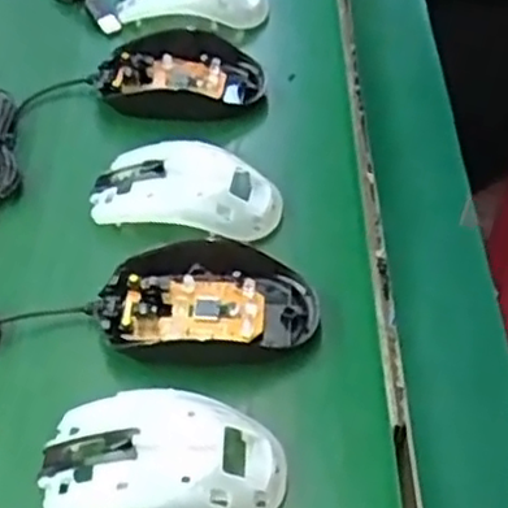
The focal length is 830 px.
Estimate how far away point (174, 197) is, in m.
0.43
